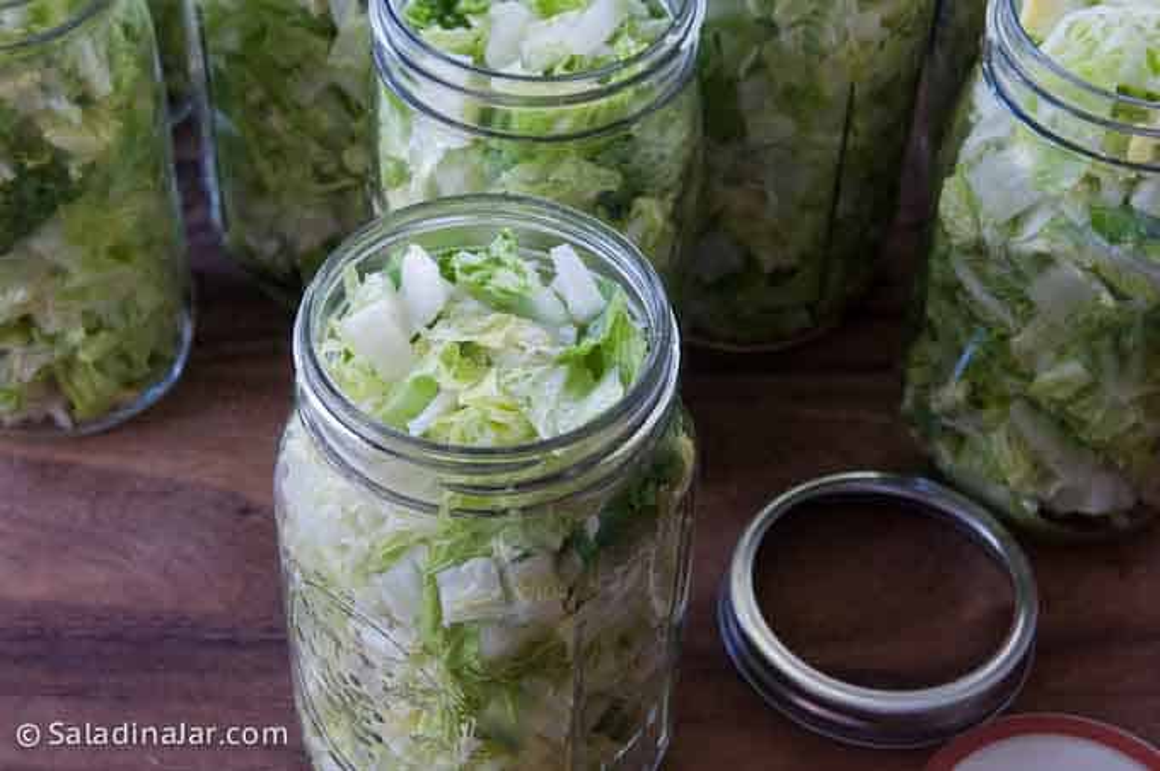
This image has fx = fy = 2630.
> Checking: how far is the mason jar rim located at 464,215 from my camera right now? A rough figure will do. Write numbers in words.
Sixty-four centimetres.
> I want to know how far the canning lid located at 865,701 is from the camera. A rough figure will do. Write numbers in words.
Sixty-nine centimetres.
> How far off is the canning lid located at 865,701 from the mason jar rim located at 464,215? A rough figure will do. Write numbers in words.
Seventeen centimetres.
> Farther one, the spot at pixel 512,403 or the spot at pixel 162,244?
The spot at pixel 162,244.
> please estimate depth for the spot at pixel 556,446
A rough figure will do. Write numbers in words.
Fifty-seven centimetres.
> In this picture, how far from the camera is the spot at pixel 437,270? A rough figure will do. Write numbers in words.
Sixty-two centimetres.
